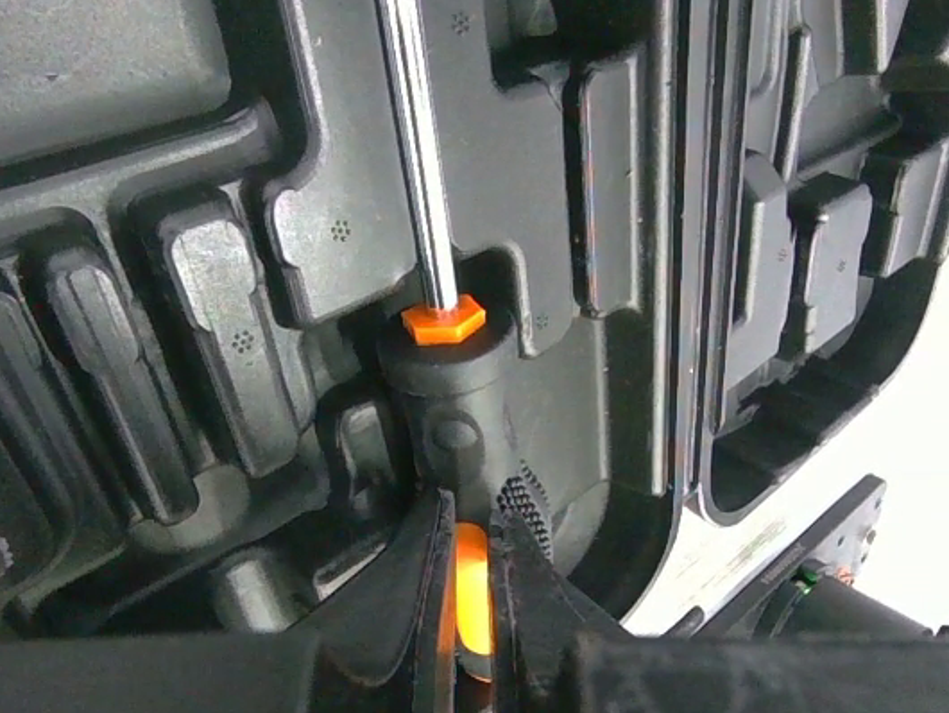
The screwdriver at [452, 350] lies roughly 3.6 centimetres from the fingertips.
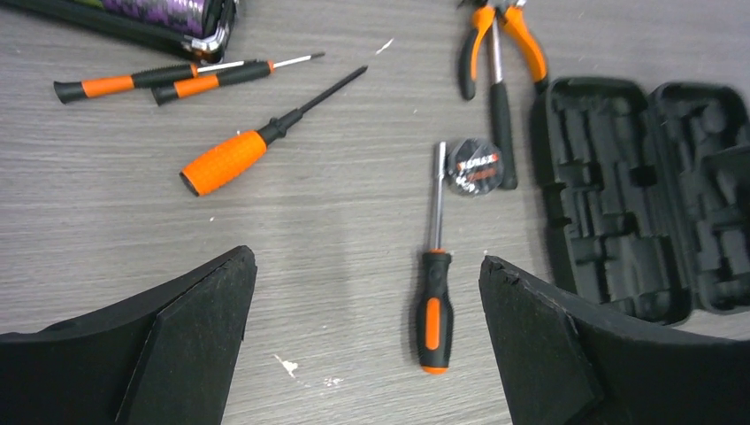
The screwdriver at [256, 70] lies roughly 23.1 centimetres from the fingertips.
